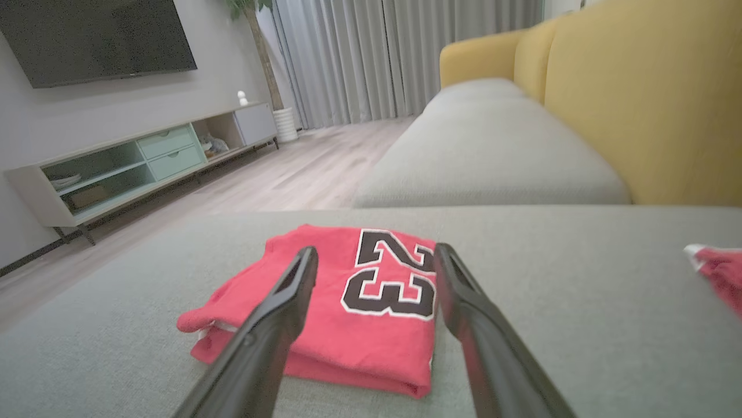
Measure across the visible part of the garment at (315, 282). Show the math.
Physical span ≈ 14.5 cm
Endpoints: (300, 377), (325, 227)
Apparent span = √((325 − 300)² + (377 − 227)²) = 152 px
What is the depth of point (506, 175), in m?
0.564
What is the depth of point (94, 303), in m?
0.371
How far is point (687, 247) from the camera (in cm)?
24.6
